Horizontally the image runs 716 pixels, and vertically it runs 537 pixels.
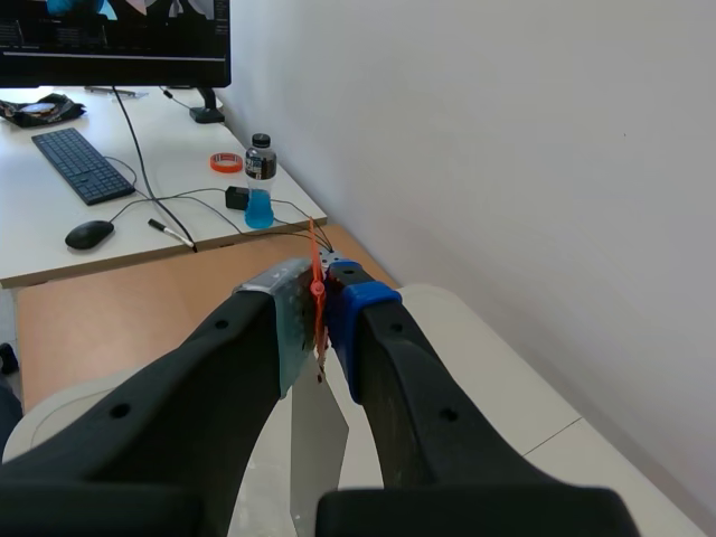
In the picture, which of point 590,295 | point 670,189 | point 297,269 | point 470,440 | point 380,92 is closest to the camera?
point 470,440

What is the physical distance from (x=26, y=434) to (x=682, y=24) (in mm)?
755

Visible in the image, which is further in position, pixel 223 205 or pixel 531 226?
pixel 223 205

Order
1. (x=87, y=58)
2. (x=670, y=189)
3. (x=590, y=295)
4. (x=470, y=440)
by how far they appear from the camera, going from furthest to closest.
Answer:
(x=87, y=58)
(x=590, y=295)
(x=670, y=189)
(x=470, y=440)

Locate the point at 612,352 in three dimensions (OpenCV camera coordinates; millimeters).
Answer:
(341, 119, 595)

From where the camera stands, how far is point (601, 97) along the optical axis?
530 millimetres

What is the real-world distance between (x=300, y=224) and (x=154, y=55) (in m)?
0.633

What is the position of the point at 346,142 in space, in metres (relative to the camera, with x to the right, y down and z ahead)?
(-0.042, -0.294, 1.041)

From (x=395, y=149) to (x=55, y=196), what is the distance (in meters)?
0.824

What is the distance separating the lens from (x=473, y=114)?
70.1cm

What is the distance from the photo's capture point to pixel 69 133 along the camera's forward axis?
1260 millimetres

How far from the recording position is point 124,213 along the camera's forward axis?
1.030m

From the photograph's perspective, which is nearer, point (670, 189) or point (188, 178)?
point (670, 189)

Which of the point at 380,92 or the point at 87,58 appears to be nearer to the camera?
the point at 380,92

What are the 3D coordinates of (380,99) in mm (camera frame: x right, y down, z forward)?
(35, -342, 894)

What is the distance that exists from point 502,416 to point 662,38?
17.58 inches

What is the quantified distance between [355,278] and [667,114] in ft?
1.709

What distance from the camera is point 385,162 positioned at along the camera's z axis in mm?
930

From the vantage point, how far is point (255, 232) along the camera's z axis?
1064 millimetres

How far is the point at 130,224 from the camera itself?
100.2cm

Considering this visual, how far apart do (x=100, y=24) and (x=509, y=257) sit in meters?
1.148

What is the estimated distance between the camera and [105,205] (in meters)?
1.043

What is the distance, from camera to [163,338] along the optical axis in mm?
777
